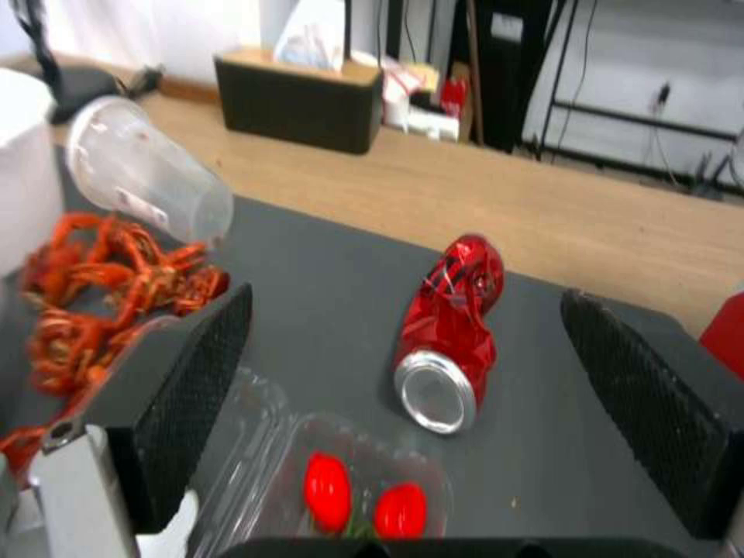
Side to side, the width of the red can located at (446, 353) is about 0.070 m.
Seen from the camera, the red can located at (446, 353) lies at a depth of 0.265 m.
